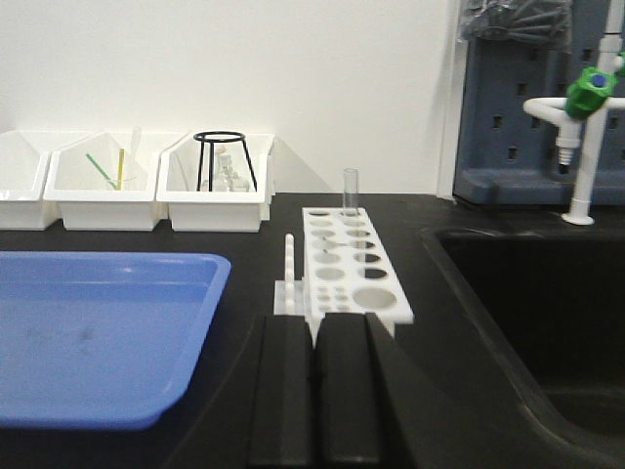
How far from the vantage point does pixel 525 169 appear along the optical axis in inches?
35.26

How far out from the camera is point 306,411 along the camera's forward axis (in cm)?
8.3

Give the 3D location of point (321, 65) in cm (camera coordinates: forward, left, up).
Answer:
(86.0, -1.7, 27.5)

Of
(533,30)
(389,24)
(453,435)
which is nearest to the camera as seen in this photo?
(453,435)

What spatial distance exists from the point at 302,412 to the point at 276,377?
1.1 cm

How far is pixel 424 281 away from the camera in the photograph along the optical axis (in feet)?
1.925

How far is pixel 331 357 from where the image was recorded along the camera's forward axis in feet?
0.328

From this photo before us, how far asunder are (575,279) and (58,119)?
921 millimetres

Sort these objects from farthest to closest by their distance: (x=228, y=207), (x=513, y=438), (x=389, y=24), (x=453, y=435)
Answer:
(x=389, y=24)
(x=228, y=207)
(x=513, y=438)
(x=453, y=435)

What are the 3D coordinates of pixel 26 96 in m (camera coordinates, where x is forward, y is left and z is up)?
(0.870, 0.508, 0.223)

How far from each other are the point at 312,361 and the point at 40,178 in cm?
71.9

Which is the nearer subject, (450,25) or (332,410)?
(332,410)

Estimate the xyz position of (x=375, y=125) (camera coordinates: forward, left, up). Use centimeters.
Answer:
(89.6, -11.7, 17.7)

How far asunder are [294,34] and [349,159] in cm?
24.2

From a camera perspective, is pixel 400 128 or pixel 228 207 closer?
pixel 228 207

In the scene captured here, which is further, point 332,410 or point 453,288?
point 453,288

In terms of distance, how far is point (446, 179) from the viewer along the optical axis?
0.916 m

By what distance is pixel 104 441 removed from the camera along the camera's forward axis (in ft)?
1.131

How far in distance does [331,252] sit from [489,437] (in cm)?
34.8

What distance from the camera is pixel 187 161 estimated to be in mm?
817

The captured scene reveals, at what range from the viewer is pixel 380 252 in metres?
0.422

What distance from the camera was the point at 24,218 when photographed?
0.717 metres

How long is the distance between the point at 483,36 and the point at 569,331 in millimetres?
488
